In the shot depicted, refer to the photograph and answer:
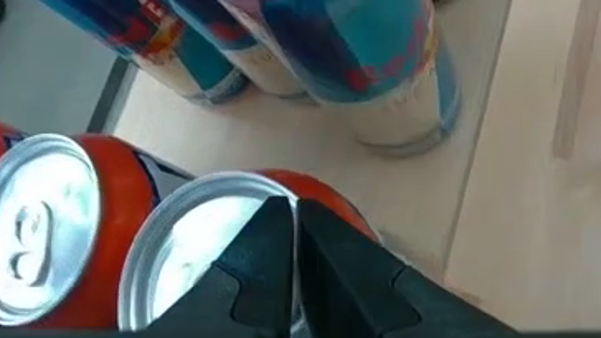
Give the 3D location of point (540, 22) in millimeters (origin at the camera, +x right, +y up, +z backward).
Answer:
(164, 102, -378)

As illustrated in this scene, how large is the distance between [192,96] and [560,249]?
0.235 meters

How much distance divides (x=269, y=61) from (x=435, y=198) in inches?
3.48

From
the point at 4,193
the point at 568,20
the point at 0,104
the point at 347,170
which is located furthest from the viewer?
the point at 0,104

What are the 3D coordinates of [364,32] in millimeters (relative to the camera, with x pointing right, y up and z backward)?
(17, 37, -144)

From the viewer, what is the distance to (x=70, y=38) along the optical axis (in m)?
1.867

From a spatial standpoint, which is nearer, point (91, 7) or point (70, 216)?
point (70, 216)

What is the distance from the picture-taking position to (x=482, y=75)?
0.769 ft

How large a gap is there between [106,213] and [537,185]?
290 millimetres

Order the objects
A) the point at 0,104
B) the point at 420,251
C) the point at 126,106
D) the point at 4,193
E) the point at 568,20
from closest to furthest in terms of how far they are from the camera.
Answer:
the point at 4,193 → the point at 420,251 → the point at 126,106 → the point at 568,20 → the point at 0,104

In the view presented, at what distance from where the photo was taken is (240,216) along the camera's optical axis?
122 mm

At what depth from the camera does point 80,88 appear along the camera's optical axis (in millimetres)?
1771

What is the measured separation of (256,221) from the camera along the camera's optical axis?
3.59 inches

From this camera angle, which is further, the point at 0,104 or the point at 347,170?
the point at 0,104

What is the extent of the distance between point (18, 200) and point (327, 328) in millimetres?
113

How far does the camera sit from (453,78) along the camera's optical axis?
0.213m

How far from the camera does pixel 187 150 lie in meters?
0.283

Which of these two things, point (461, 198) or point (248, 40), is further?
point (461, 198)

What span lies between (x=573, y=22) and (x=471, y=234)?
159mm

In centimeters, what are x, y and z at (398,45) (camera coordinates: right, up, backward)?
(2.8, 3.6, -15.8)

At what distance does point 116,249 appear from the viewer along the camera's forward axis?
14.0 cm

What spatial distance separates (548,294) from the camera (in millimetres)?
333
